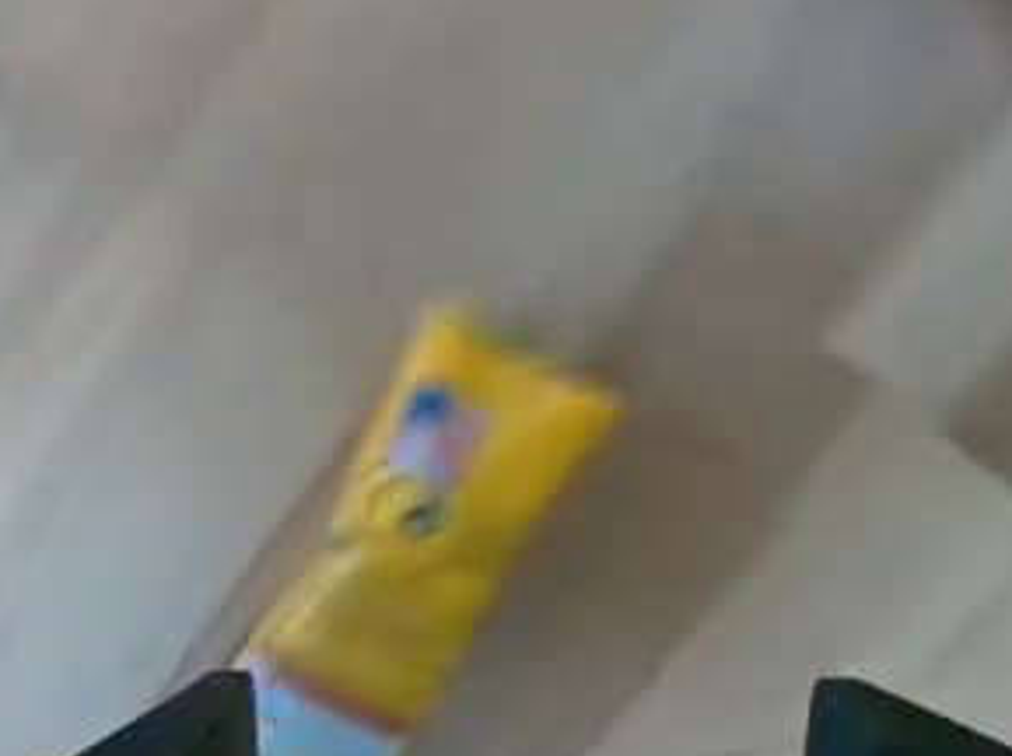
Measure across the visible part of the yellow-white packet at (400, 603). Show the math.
Actual size ≈ 2.9 cm
Edges: (316, 550), (470, 647)
Size in pixels = √((470 − 316)² + (647 − 550)²) = 182 px
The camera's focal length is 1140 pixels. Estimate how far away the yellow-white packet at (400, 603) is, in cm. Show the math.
Depth = focal length × actual size ÷ size in pixels = 1140 × 2.9 ÷ 182 = 18.2 cm
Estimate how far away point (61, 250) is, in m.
0.19
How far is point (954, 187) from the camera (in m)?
0.18
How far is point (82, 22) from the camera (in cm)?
18.8
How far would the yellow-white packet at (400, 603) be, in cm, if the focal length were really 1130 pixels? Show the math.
Depth = focal length × actual size ÷ size in pixels = 1130 × 2.9 ÷ 182 = 18.0 cm
